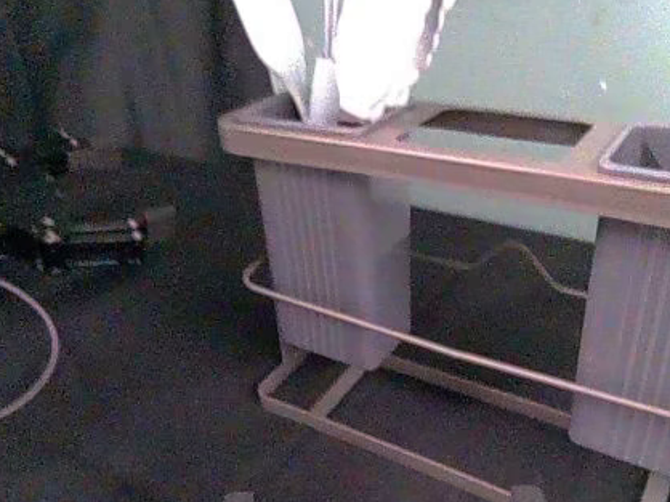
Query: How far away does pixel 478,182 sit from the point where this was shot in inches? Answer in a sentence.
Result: The distance from the camera to pixel 478,182 comes out to 8.6 inches.
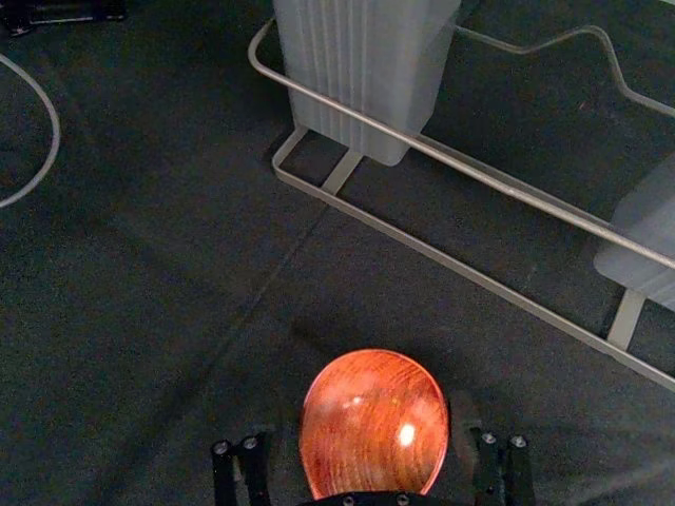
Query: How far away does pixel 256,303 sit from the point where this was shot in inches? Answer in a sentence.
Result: The distance from the camera to pixel 256,303 comes out to 8.6 inches.
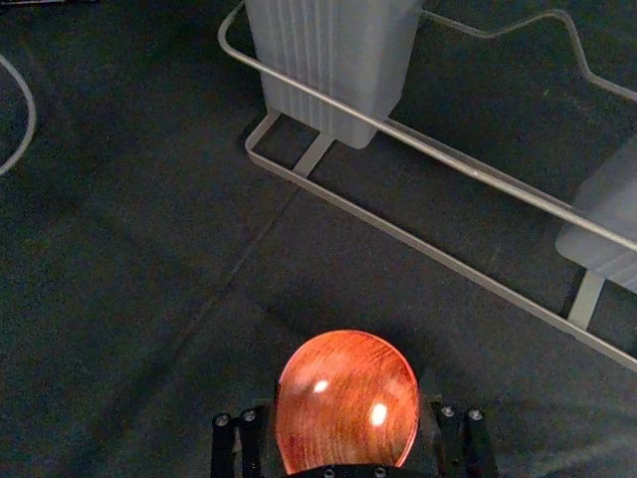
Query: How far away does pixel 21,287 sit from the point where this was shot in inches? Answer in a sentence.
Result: The distance from the camera to pixel 21,287 comes out to 8.4 inches.
